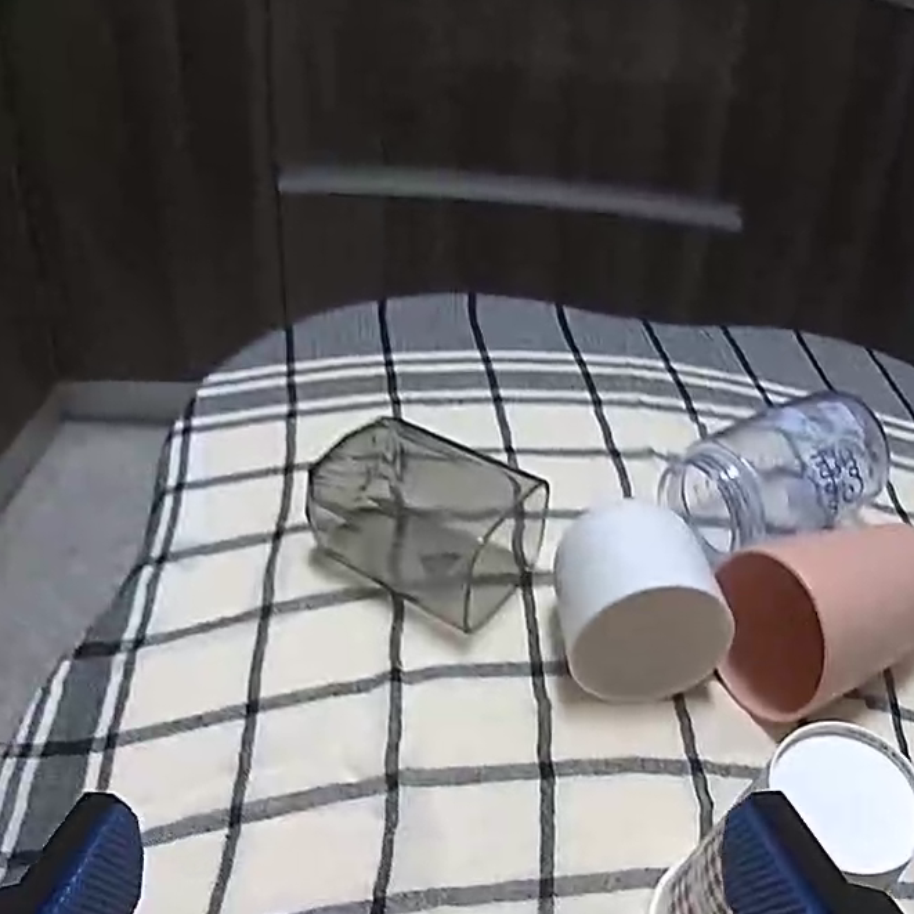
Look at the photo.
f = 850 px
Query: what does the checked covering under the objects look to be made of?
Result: Woven fabric
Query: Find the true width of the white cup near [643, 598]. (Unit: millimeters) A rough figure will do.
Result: 65
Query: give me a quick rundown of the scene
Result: Several cups and a clear jar or bottle are lying on a checked cloth, mostly toward the right. Dark wood-look panels with a long pale handle are behind, and two dark blue gripper fingertips show at the bottom corners.
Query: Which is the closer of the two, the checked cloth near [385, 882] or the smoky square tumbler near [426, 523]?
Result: checked cloth
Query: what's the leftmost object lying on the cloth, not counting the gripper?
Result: It's a see-through smoky grey tumbler with squared sides, lying on its side.
